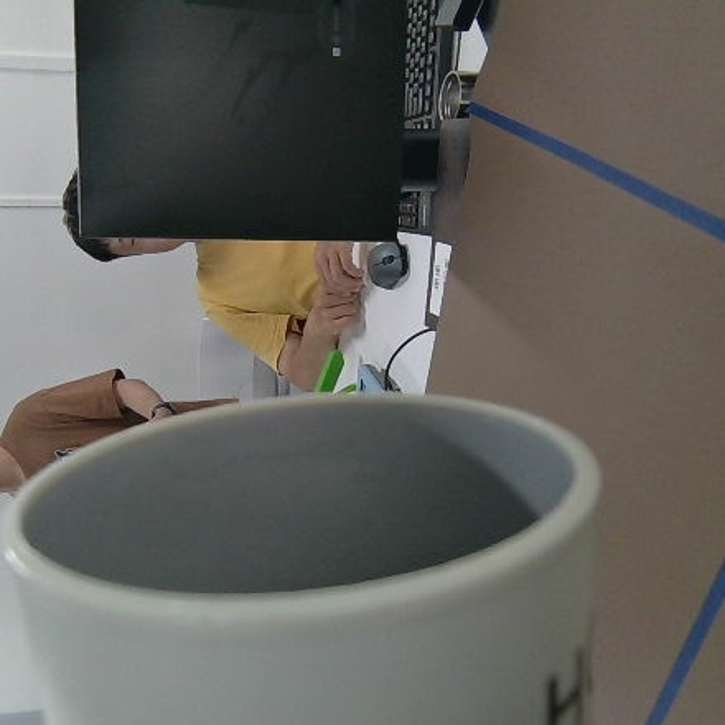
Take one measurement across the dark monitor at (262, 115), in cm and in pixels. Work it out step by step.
Real span ≈ 31.2 cm
Opposite edges: (78, 115), (401, 115)
Span in pixels = 401 − 78 = 323 px
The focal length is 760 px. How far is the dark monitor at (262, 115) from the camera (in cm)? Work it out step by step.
Distance from the camera = focal length × real span / span in pixels = 760 × 31.2 / 323 = 73.4 cm
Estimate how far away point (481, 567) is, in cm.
8.3
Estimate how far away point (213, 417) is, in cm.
15.0
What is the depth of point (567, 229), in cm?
53.5
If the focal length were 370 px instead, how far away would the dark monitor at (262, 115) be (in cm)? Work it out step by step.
Distance from the camera = focal length × real span / span in pixels = 370 × 31.2 / 323 = 35.7 cm
